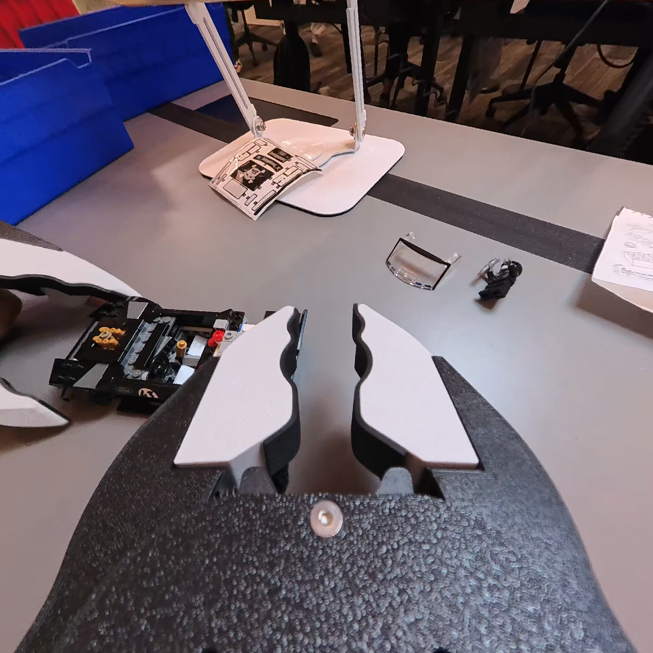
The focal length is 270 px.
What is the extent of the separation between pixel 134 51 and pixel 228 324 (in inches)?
21.54

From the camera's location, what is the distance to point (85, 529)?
5.2cm

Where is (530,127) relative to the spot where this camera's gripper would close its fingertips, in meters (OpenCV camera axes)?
(1.280, -1.241, 1.578)

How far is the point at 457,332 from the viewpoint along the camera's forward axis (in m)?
0.192

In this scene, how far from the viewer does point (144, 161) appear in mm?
381

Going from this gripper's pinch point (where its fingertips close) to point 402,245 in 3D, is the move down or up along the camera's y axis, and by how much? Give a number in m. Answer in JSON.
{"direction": "up", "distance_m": 0.063}

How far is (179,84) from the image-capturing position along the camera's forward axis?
0.499 meters

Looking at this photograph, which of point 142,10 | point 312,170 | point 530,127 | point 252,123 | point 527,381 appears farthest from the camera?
point 530,127

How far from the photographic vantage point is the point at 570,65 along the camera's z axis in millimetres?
2279

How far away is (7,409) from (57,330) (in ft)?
0.305

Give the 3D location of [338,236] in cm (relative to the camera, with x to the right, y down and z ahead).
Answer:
(1.2, -8.5, 25.9)

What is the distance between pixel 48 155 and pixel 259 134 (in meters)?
0.247

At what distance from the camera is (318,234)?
26.4 centimetres

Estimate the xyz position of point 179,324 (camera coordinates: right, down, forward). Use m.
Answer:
(-0.104, -0.002, 0.192)

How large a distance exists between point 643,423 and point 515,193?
0.734 ft

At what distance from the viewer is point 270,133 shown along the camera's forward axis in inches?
15.25

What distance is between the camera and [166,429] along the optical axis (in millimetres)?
70

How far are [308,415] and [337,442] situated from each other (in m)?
0.024

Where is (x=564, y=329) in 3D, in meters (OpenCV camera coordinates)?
(0.162, 0.002, 0.186)

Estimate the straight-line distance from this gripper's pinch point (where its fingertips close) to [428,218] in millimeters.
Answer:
182

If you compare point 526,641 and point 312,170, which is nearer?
point 526,641

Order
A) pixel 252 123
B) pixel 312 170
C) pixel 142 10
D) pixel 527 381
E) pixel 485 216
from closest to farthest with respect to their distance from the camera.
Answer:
pixel 527 381
pixel 485 216
pixel 312 170
pixel 252 123
pixel 142 10

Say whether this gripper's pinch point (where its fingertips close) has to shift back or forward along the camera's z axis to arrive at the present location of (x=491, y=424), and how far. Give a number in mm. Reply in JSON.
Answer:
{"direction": "back", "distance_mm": 73}

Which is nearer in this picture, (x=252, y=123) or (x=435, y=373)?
(x=435, y=373)

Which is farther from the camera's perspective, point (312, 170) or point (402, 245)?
point (312, 170)

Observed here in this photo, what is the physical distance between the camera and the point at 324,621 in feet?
0.127

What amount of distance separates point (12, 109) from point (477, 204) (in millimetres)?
481
